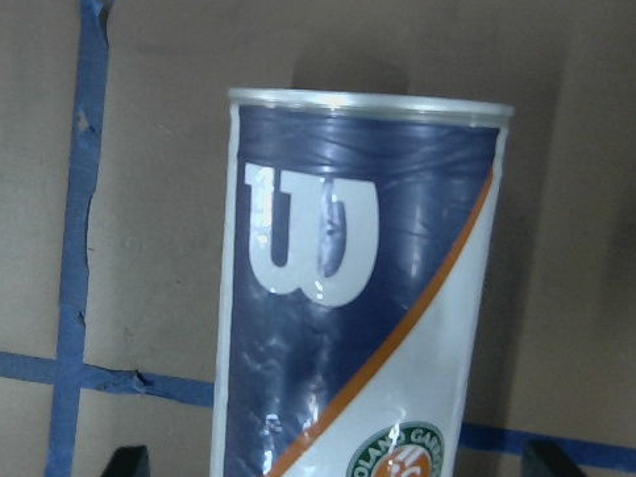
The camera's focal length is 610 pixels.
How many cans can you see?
Just one.

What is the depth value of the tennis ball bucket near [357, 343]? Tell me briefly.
0.147 m, roughly.

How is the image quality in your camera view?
The image is somewhat dim and slightly soft, but the main shapes are still clear.

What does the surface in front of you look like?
It is a plain brownish-grey surface with strips of blue tape stuck across it.

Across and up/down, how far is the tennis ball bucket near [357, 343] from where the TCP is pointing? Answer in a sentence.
0.005 m right and 0.034 m up should do it.

